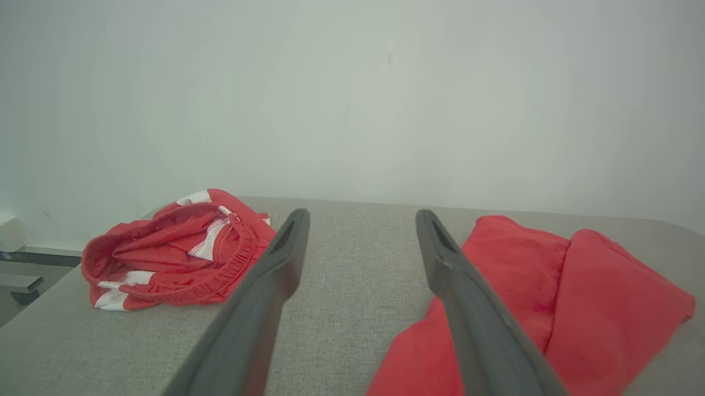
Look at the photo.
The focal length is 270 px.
### Looking at this photo, is the surface at [241, 114] or the surface at [496, 221] farther from where the picture was taken?
surface at [241, 114]

### Looking at this photo, is the surface at [495, 22] or the surface at [627, 169] farther from where the picture was taken?
surface at [627, 169]

### How much distance separates the camera from the surface at [326, 106]? (Unit: millimetres) Leave out the unit.
587

